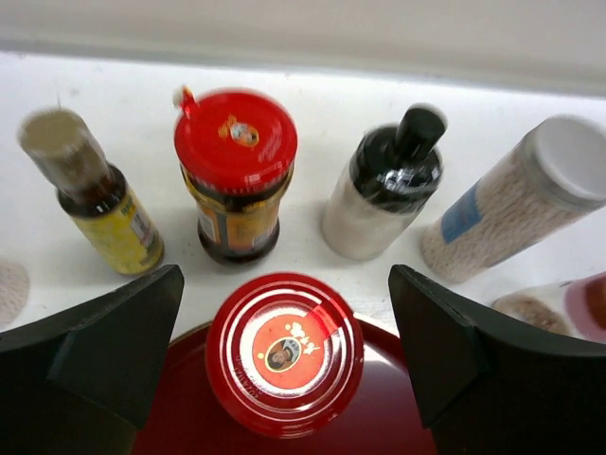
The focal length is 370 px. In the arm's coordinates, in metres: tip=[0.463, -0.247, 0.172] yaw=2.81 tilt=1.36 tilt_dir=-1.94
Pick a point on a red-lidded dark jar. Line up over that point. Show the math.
Red-lidded dark jar: pixel (285, 343)
Where the gripper would land: (279, 286)
Offset right in the picture ≈ 0.003 m
Offset up in the picture ≈ -0.025 m
Picture right, in the arm's axes = (cos(yaw), sin(yaw)) = (cos(2.81), sin(2.81)) = (-0.946, 0.326)
Picture up, in the arm's axes = (-sin(yaw), cos(yaw)) = (-0.326, -0.946)
Move = offset right · picture right + offset up · picture up = 0.003 · (-0.946, 0.326) + (-0.025) · (-0.326, -0.946) = (0.005, 0.025) m
New position = tip + move = (0.463, -0.247) + (0.005, 0.025) = (0.468, -0.222) m
Length of the move = √(0.005² + 0.025²) = 0.025 m
Lined up already (within 0.02 m)? 0.025 ≥ 0.02, so no
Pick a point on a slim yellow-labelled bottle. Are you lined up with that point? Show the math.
Slim yellow-labelled bottle: pixel (96, 194)
Where the gripper would land: (279, 286)
Offset right in the picture ≈ -0.095 m
Offset up in the picture ≈ 0.053 m
Picture right, in the arm's axes = (cos(yaw), sin(yaw)) = (cos(2.81), sin(2.81)) = (-0.946, 0.326)
Picture up, in the arm's axes = (-sin(yaw), cos(yaw)) = (-0.326, -0.946)
Move = offset right · picture right + offset up · picture up = -0.095 · (-0.946, 0.326) + 0.053 · (-0.326, -0.946) = (0.073, -0.081) m
New position = tip + move = (0.463, -0.247) + (0.073, -0.081) = (0.536, -0.328) m
Length of the move = √(0.073² + (-0.081)²) = 0.109 m
Lined up (within 0.02 m)? 0.109 ≥ 0.02, so no
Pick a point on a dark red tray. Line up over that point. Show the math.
Dark red tray: pixel (187, 424)
Where the gripper would land: (279, 286)
Offset right in the picture ≈ -0.044 m
Offset up in the picture ≈ -0.055 m
Picture right, in the arm's axes = (cos(yaw), sin(yaw)) = (cos(2.81), sin(2.81)) = (-0.946, 0.326)
Picture up, in the arm's axes = (-sin(yaw), cos(yaw)) = (-0.326, -0.946)
Move = offset right · picture right + offset up · picture up = -0.044 · (-0.946, 0.326) + (-0.055) · (-0.326, -0.946) = (0.060, 0.038) m
New position = tip + move = (0.463, -0.247) + (0.060, 0.038) = (0.523, -0.209) m
Length of the move = √(0.060² + 0.038²) = 0.071 m
Lined up already (within 0.02 m)? 0.071 ≥ 0.02, so no
